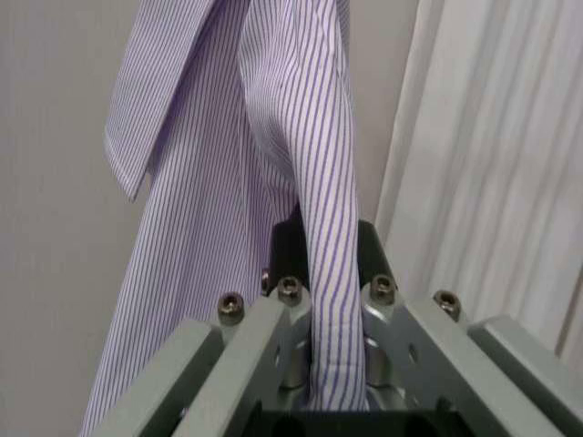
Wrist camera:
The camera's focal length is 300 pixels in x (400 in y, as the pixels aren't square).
Prompt: What's the 3D distance the surface at (488,277) to the surface at (504,253)?
Response: Somewhere around 1.3 in.

Prompt: What's the range from the camera to the surface at (393,56)?
Response: 22.1 in.

Prompt: distance camera the surface at (504,253)
Response: Maybe 16.0 in.

Prompt: the depth at the surface at (452,53)?
Response: 18.9 in.

